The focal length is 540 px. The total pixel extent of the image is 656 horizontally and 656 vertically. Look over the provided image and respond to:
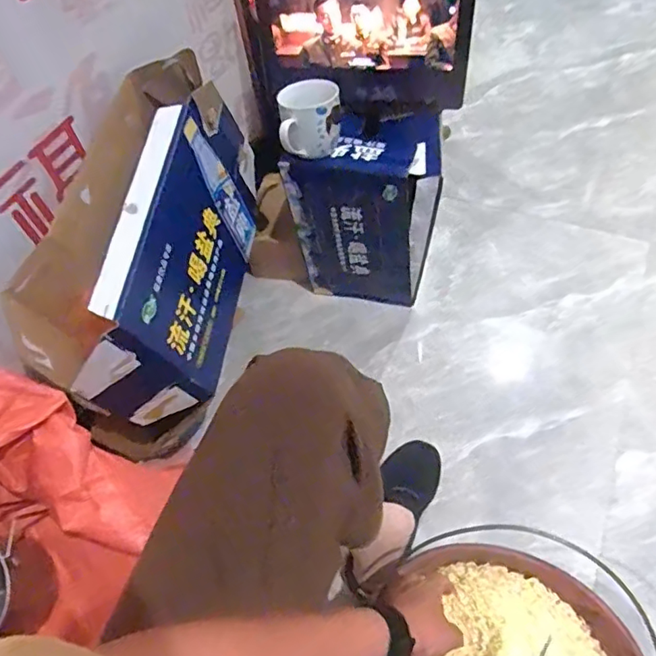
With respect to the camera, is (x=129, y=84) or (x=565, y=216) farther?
(x=565, y=216)

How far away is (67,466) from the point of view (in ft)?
1.863

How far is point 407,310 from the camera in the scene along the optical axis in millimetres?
1002

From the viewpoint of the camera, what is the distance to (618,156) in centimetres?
123.5

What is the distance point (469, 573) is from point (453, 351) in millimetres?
409

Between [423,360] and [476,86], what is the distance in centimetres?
87.4

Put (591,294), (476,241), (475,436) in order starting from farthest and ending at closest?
1. (476,241)
2. (591,294)
3. (475,436)

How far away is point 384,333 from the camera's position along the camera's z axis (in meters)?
1.002

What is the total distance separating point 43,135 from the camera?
636 mm

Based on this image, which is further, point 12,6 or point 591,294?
point 591,294

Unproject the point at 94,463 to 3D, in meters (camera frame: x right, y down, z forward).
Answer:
(-0.255, 0.149, 0.592)

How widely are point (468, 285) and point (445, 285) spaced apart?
0.043 meters

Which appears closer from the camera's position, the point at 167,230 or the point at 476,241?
the point at 167,230

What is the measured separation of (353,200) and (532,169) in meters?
0.610

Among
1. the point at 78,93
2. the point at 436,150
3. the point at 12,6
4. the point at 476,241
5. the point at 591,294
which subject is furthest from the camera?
the point at 476,241

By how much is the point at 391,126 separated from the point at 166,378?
527mm

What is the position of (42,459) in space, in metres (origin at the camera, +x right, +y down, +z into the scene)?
(-0.300, 0.138, 0.569)

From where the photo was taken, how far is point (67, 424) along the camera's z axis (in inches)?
22.93

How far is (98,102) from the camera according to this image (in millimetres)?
687

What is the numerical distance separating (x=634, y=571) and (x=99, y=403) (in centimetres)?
74.6

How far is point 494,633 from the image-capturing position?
0.604 metres

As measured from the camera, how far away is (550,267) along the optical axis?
3.432ft

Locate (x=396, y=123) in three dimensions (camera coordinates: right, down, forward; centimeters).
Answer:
(10.9, -32.7, 86.5)
